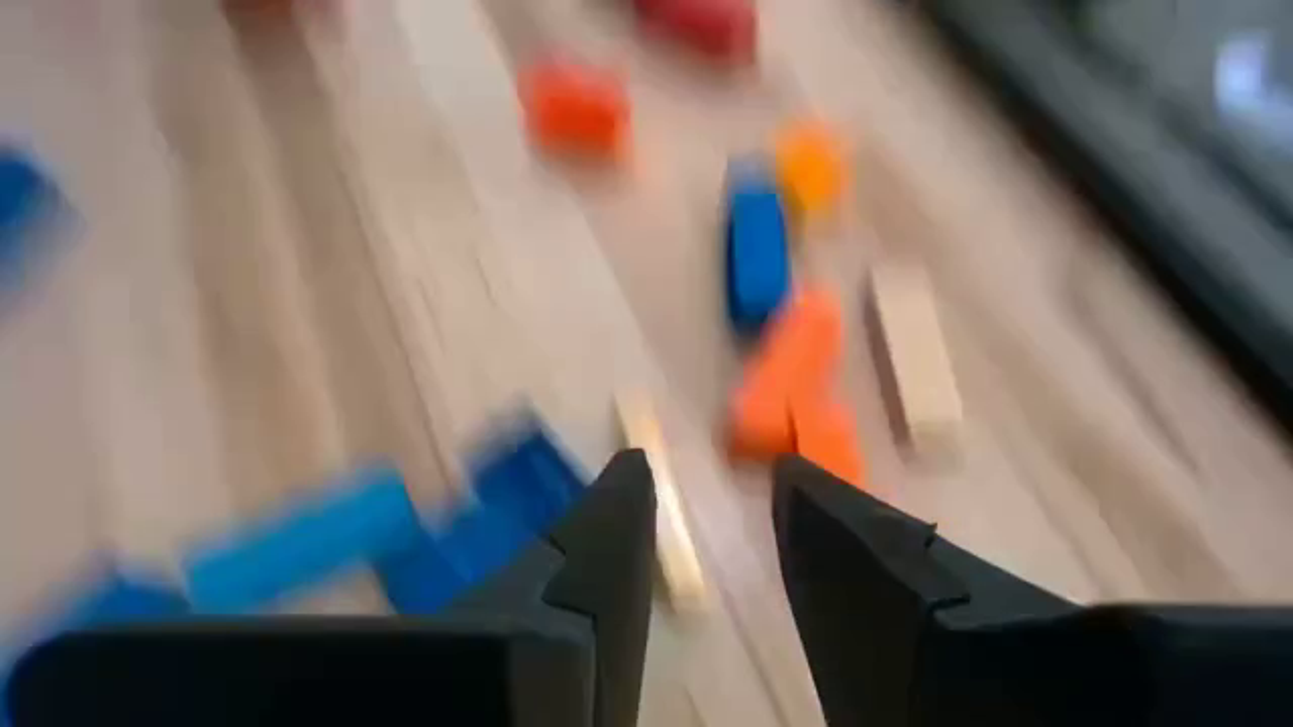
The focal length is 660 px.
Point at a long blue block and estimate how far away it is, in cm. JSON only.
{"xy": [348, 526], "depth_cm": 23.3}
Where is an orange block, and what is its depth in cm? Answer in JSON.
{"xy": [572, 93], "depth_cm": 31.7}
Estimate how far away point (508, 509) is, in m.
0.233
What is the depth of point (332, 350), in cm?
27.9
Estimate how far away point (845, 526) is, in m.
0.077
